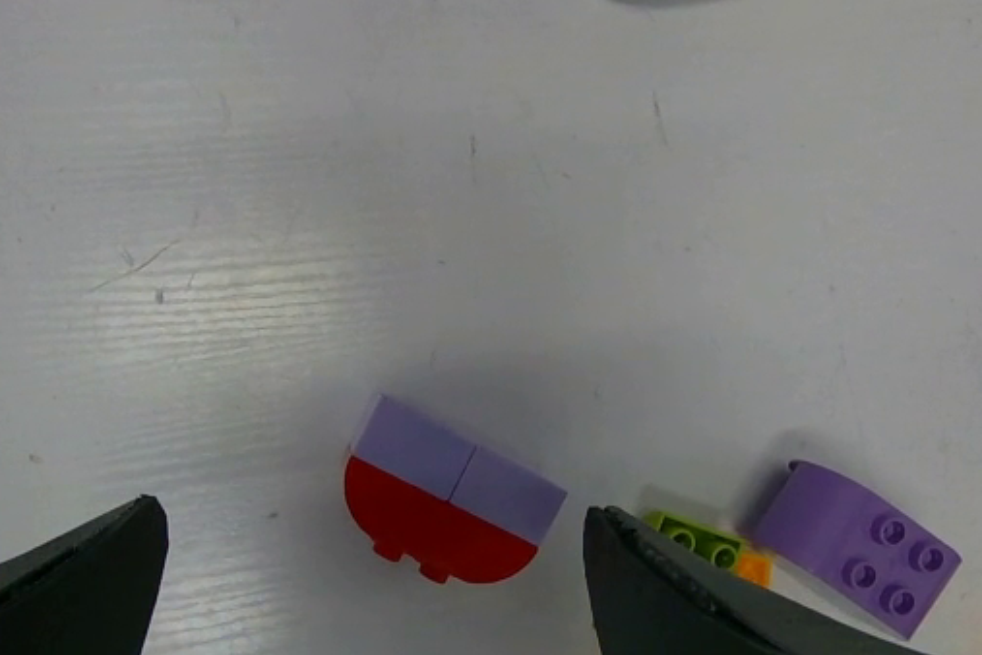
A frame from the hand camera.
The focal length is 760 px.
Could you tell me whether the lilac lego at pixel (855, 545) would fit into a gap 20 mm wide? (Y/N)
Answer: N
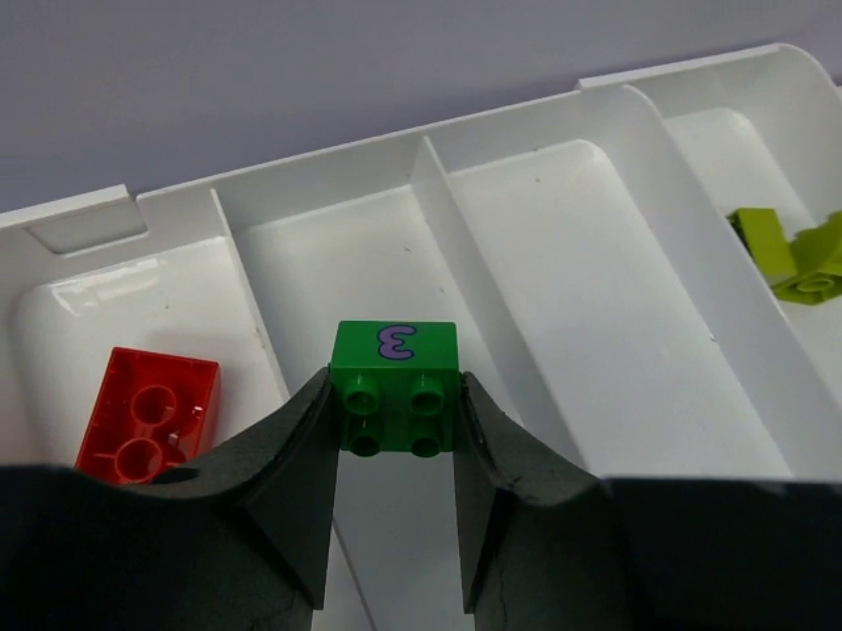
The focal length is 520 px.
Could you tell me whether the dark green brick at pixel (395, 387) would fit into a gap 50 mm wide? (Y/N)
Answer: Y
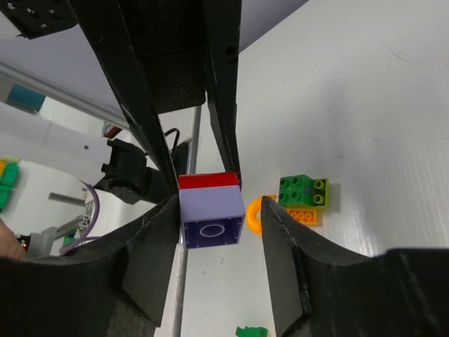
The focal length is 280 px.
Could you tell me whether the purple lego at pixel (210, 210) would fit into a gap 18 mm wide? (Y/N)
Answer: N
